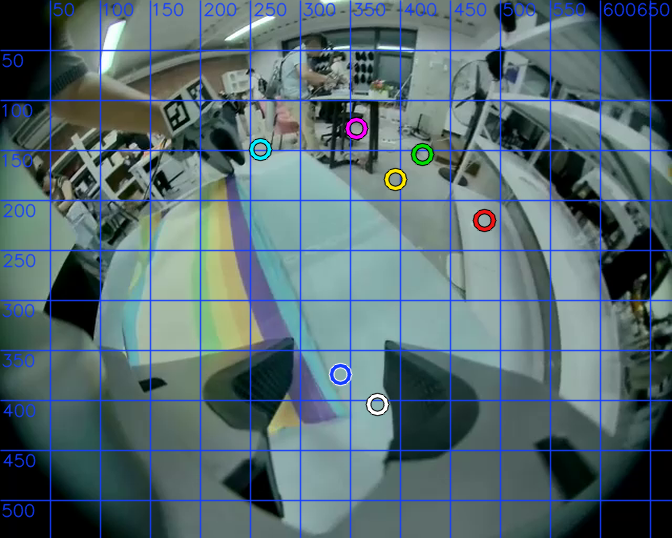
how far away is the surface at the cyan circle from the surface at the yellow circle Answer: 2.34 meters
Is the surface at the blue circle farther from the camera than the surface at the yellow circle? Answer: Nope.
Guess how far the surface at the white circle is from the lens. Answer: About 0.10 meters.
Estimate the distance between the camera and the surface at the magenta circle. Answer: About 2.60 meters from the camera.
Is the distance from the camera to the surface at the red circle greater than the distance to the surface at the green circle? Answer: Nope.
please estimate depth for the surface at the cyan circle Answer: I'd estimate 2.21 meters.
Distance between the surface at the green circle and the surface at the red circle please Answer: Estimated: 1.69 meters.
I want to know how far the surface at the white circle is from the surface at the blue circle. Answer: Approximately 0.04 meters.
